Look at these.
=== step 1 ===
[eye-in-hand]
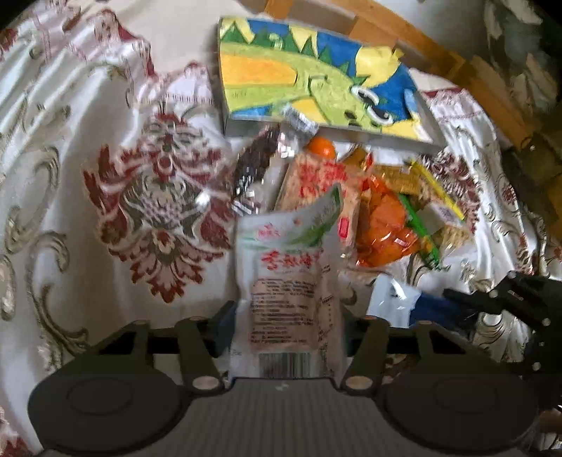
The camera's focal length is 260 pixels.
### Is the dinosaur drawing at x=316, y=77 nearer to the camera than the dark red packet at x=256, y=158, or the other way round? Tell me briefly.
The closer one is the dark red packet.

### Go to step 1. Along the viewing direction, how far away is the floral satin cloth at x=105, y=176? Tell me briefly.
0.174 metres from the camera.

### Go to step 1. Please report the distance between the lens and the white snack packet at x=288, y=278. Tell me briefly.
It's 0.149 metres away.

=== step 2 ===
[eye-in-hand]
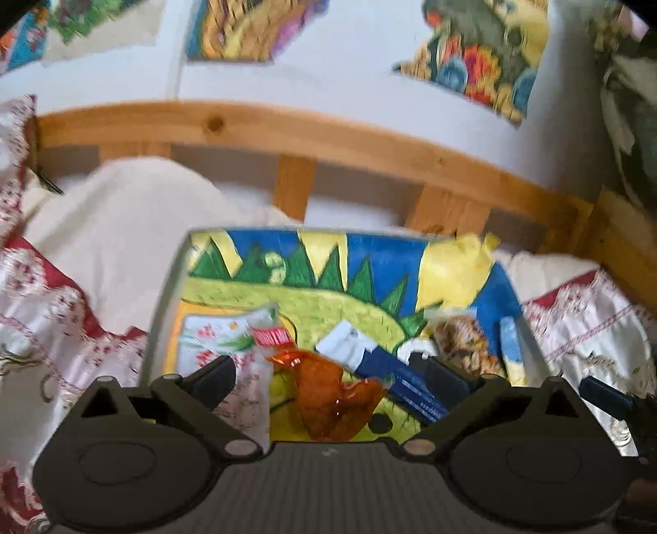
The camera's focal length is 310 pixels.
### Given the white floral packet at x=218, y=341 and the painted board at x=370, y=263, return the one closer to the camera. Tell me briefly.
The white floral packet is nearer the lens.

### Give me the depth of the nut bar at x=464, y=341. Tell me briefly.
Its depth is about 0.246 metres.

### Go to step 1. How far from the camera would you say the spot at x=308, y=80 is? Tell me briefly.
It's 0.328 metres away.

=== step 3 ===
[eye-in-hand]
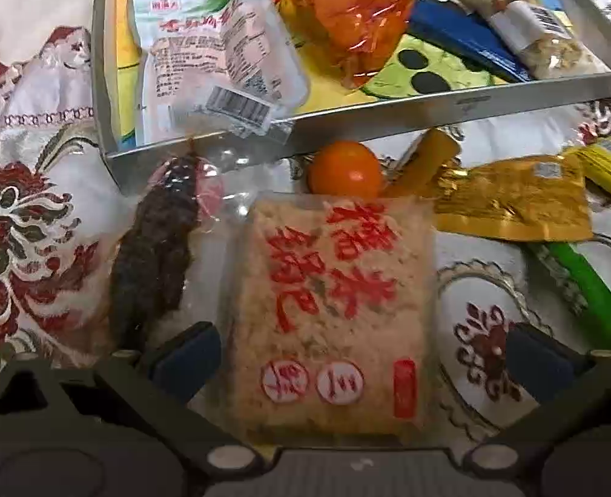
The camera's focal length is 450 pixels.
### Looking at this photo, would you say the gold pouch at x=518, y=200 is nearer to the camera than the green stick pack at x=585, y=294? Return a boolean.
false

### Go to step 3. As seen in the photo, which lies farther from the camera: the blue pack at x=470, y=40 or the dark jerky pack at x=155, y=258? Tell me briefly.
The blue pack is farther.

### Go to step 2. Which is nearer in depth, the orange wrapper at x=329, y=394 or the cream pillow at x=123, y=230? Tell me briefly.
The orange wrapper, I think.

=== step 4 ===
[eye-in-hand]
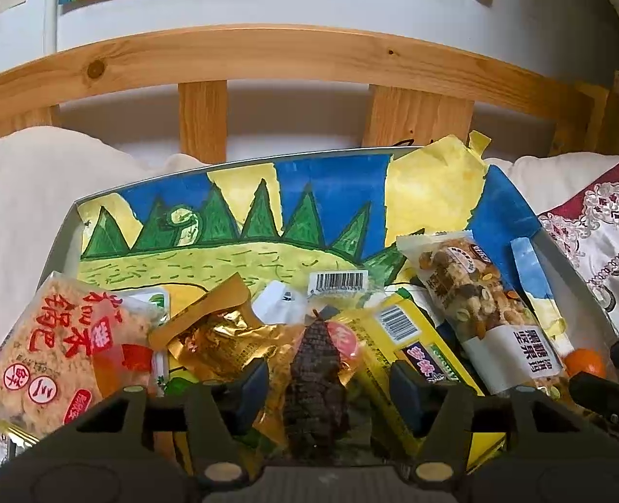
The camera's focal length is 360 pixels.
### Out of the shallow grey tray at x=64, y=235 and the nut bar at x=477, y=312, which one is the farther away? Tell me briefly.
I'd go with the shallow grey tray.

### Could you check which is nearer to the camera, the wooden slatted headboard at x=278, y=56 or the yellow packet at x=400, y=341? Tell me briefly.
It's the yellow packet.

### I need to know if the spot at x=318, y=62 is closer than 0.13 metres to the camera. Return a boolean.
false

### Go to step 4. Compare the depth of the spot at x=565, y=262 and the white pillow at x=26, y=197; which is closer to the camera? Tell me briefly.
The spot at x=565, y=262, I think.

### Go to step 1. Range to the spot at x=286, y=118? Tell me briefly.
Approximately 0.241 metres.

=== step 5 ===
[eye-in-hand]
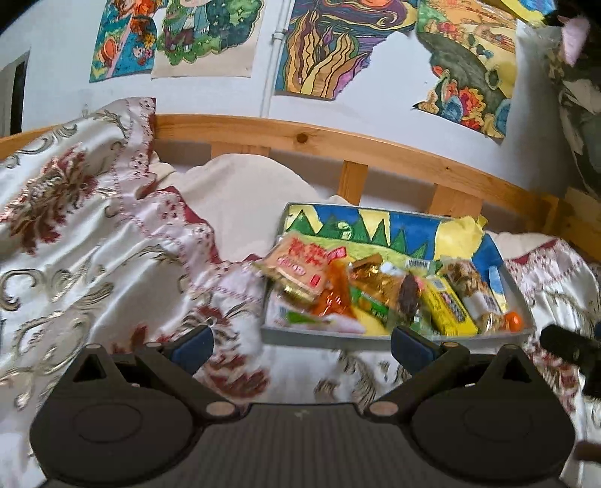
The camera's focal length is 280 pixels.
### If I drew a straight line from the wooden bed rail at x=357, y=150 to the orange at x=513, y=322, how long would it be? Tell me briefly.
About 0.381 metres.

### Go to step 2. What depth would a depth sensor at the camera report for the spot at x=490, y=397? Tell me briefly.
It's 0.079 metres away.

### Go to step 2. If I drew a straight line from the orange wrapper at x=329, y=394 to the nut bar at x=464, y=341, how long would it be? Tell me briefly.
Looks like 0.134 metres.

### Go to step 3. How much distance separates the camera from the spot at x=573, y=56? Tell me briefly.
The camera is 0.235 metres from the spot at x=573, y=56.

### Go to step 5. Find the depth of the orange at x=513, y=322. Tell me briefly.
It's 0.276 metres away.

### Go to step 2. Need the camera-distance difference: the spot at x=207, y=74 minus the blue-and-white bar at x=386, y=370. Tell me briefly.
Something like 0.073 metres.

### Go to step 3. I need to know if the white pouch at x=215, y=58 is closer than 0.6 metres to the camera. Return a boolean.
true

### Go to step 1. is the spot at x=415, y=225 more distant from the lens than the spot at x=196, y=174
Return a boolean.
true

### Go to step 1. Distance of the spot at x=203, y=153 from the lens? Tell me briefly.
Depth: 0.222 metres.

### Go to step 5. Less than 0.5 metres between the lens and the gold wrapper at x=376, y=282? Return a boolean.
true

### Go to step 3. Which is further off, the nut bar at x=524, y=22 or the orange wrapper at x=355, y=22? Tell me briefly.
It would be the nut bar.

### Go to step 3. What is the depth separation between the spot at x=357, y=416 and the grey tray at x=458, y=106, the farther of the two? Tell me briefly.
Just about 0.079 metres.

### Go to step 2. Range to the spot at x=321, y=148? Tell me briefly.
0.335 metres or so.

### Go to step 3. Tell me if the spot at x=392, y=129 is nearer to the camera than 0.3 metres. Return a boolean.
true

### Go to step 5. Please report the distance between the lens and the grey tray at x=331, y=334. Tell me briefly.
I'd estimate 0.258 metres.

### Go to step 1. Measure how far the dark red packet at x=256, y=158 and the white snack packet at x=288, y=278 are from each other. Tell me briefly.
Around 0.119 metres.

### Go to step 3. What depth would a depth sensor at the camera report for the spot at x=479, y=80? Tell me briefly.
0.253 metres from the camera.

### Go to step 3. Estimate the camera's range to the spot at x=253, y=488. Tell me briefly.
Maybe 0.056 metres.

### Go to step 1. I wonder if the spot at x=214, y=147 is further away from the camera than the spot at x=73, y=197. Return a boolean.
true

